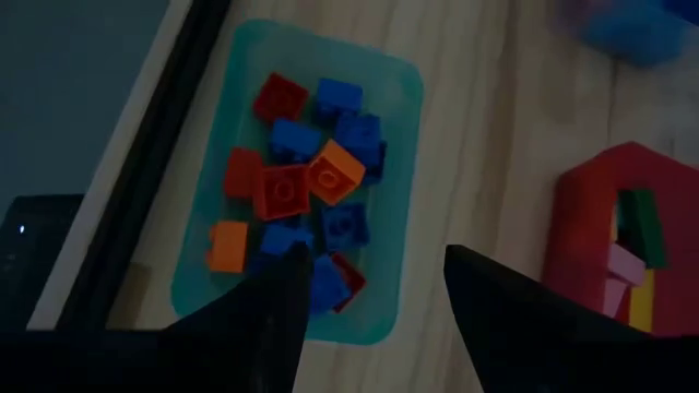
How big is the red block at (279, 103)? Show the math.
Actual size ≈ 3.5 cm
Edge pixels: (269, 123), (291, 82)
Apparent size = √((291 - 269)² + (123 - 82)²) = 47 px
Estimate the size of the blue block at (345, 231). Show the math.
Actual size ≈ 3.2 cm
Edge pixels: (342, 205), (348, 249)
Apparent size = √((348 - 342)² + (249 - 205)²) = 44 px
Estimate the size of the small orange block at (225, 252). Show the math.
Actual size ≈ 3.1 cm
Edge pixels: (224, 271), (229, 221)
Apparent size = √((229 - 224)² + (271 - 221)²) = 50 px
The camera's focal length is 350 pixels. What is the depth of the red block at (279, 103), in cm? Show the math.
Distance = focal length × actual size / apparent size = 350 × 3.5 / 47 = 26.1 cm
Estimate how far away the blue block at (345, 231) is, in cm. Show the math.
Distance = focal length × actual size / apparent size = 350 × 3.2 / 44 = 25.5 cm
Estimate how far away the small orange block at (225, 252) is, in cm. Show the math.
Distance = focal length × actual size / apparent size = 350 × 3.1 / 50 = 21.7 cm
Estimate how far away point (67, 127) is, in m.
0.992
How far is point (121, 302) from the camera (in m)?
0.231
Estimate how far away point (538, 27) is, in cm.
36.4
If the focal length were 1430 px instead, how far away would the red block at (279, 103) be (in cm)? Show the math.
Distance = focal length × actual size / apparent size = 1430 × 3.5 / 47 = 106.5 cm
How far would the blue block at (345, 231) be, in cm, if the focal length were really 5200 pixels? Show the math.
Distance = focal length × actual size / apparent size = 5200 × 3.2 / 44 = 378.2 cm
